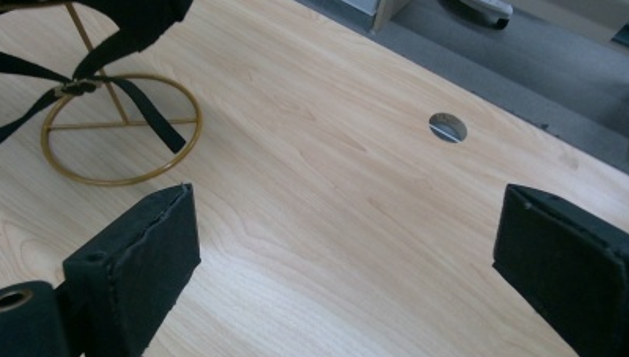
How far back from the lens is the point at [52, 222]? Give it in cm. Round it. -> Roughly 30 centimeters
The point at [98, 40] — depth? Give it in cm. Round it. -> Roughly 44 centimeters
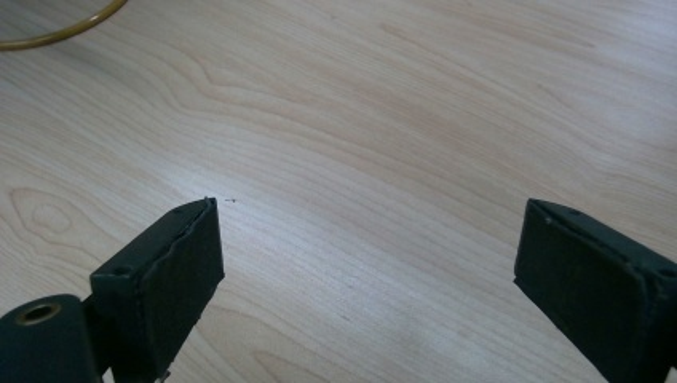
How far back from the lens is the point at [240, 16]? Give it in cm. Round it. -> Roughly 26 centimeters
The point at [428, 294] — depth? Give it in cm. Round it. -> Roughly 17 centimeters
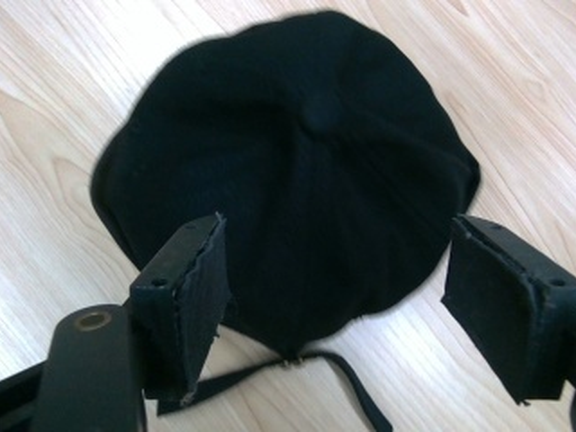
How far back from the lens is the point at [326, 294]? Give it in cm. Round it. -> Roughly 22 centimeters
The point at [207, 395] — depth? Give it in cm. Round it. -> Roughly 23 centimeters
